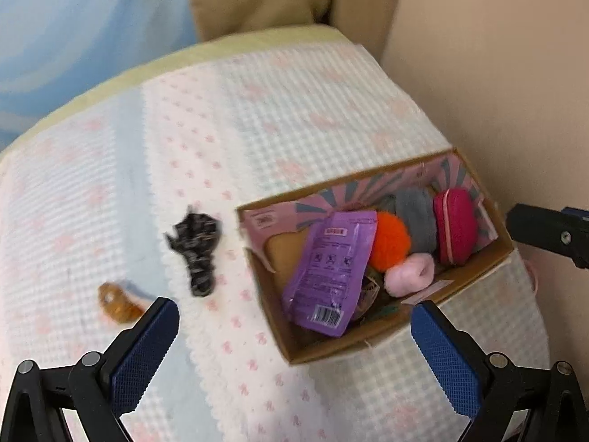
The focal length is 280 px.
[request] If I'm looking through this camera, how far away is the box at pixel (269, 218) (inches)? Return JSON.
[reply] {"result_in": 11.3}
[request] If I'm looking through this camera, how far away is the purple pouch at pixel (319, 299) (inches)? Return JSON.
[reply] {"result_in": 11.3}
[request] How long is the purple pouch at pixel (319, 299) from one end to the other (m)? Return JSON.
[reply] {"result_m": 0.137}
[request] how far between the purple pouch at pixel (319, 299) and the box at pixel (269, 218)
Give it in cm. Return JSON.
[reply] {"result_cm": 10.1}
